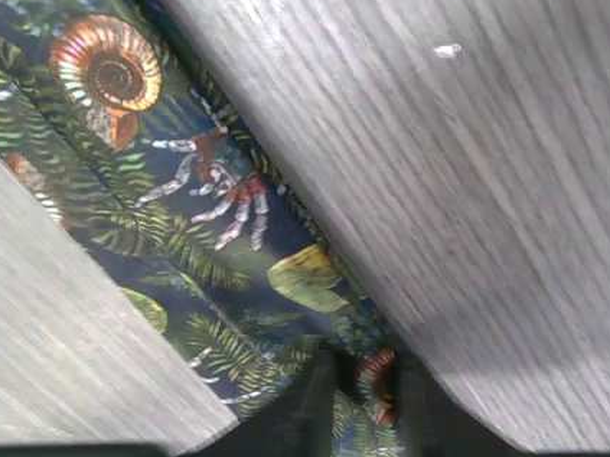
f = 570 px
[request] How far past the fingertips, in the pointing direction, is the fabric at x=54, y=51 (cm)? Just the number.
[reply] 2.5
[request] How far left or right of the fingertips is the fabric (cm)? Just the number. Count left as positive.
[reply] 6.1
